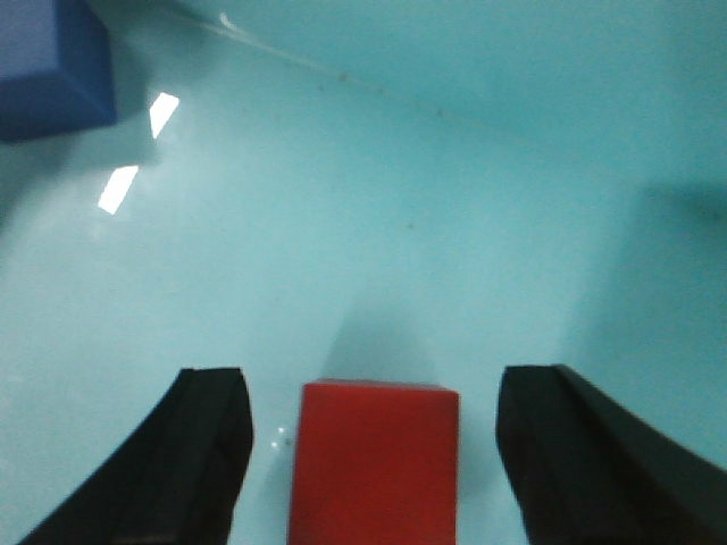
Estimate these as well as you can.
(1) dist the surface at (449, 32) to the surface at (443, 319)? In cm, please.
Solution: Roughly 8.1cm.
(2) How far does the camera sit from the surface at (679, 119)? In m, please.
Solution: Roughly 0.142m.
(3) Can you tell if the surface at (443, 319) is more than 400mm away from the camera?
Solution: No.
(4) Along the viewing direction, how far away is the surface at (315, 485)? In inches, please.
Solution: I'd estimate 4.4in.
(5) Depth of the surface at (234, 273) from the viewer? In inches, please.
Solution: About 6.8in.
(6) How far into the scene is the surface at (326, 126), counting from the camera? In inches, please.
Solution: The depth is 7.2in.
